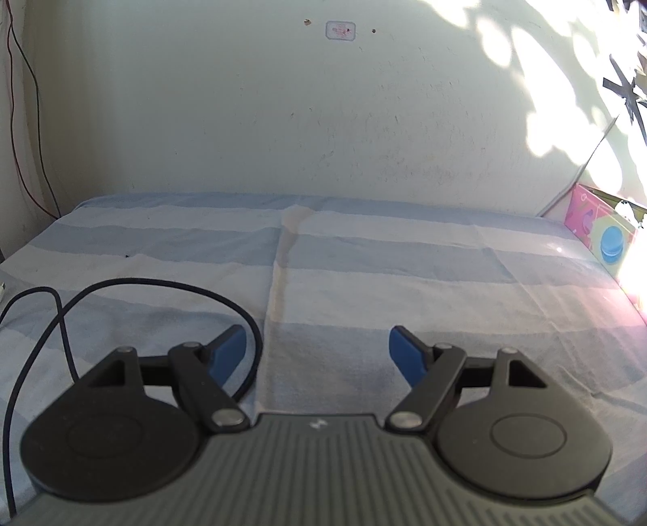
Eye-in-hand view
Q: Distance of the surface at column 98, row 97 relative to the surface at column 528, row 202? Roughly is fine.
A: Roughly 67 cm.
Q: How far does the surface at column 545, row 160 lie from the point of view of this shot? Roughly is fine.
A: That's 33 cm.
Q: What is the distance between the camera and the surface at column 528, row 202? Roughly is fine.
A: Estimated at 37 cm.
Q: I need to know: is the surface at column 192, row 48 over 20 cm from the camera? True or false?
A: True
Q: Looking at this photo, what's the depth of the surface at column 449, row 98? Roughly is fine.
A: Approximately 31 cm.
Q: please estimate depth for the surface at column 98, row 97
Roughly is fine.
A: Estimated at 31 cm.
